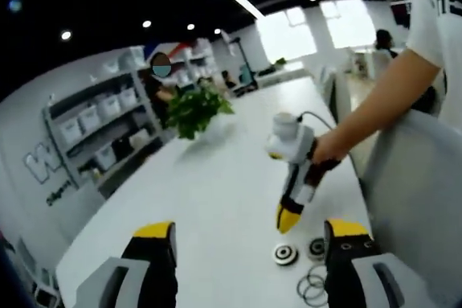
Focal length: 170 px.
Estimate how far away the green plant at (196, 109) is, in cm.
84.1
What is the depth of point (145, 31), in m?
2.611
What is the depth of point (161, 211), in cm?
49.9
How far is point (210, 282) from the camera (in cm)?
23.8
